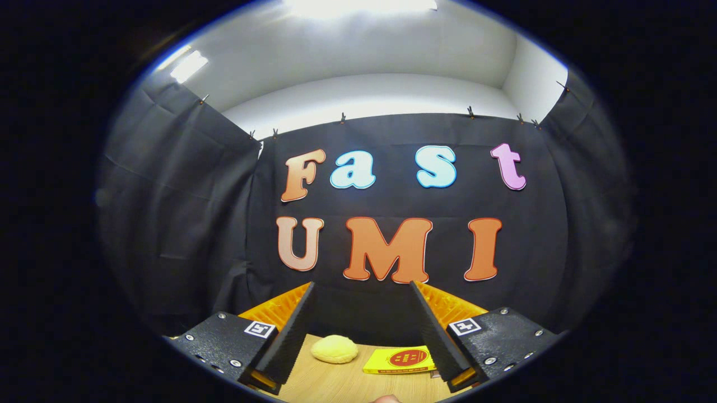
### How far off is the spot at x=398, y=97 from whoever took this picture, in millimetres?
It's roughly 1213 millimetres from the lens.

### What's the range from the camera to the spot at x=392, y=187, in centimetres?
Depth: 78.7 centimetres.

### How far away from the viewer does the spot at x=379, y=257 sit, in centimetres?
Estimated at 71.8 centimetres.

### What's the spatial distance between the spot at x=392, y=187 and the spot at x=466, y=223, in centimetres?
approx 36.0 centimetres

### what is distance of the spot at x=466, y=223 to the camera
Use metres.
Its depth is about 0.658 metres.

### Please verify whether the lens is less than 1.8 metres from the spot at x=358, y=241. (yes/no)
yes

